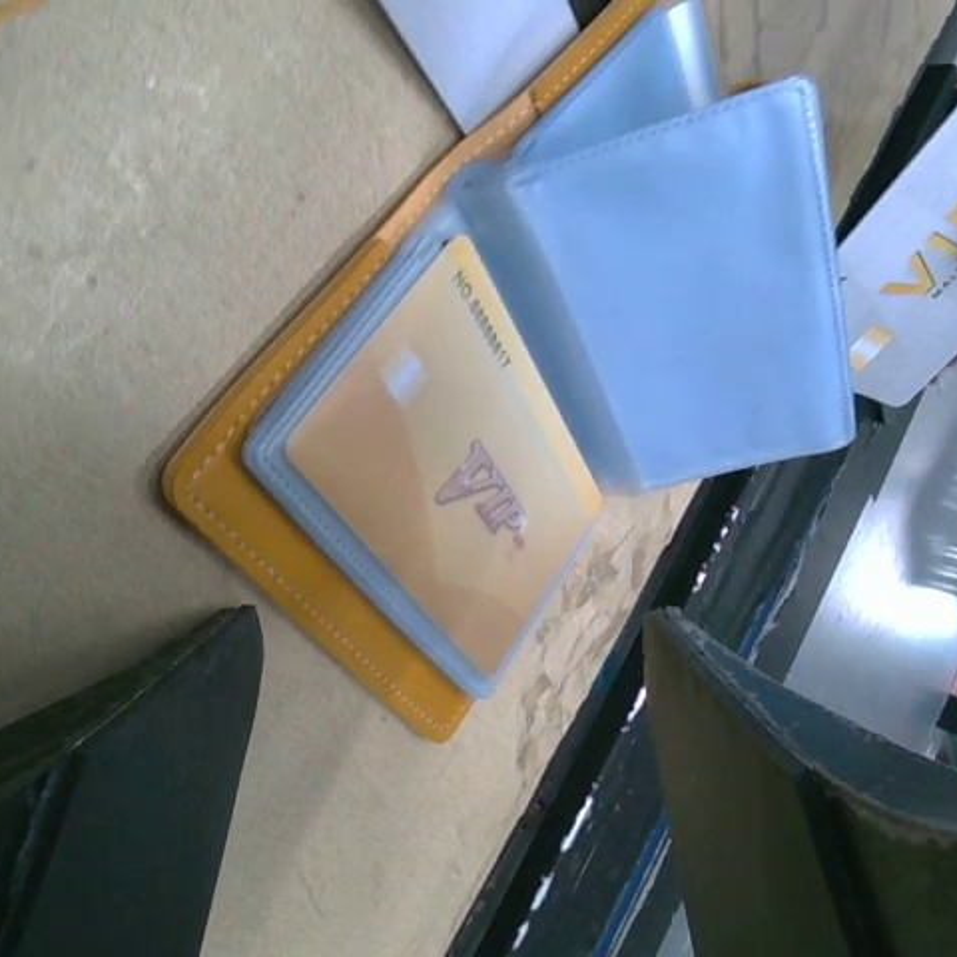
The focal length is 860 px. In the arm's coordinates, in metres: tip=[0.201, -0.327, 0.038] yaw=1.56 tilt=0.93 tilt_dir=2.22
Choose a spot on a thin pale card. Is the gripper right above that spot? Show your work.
Thin pale card: at (429, 447)
Spot straight below the gripper: (370, 589)
Gap right in the image ≈ 0.015 m
Gap up in the image ≈ 0.025 m
Image right, in the arm's axes = (cos(yaw), sin(yaw)) = (cos(1.56), sin(1.56)) = (0.011, 1.000)
Image up, in the arm's axes = (-sin(yaw), cos(yaw)) = (-1.000, 0.011)
Move = gap right * image right + gap up * image up = 0.015 * (0.011, 1.000) + 0.025 * (-1.000, 0.011) = (-0.025, 0.015) m
Goal = tip + move = (0.201, -0.327) + (-0.025, 0.015) = (0.176, -0.312) m
Distance to move = sqrt((-0.025)^2 + 0.015^2) = 0.029 m
Lined up (within 0.02 m)? 0.029 >= 0.02, so no
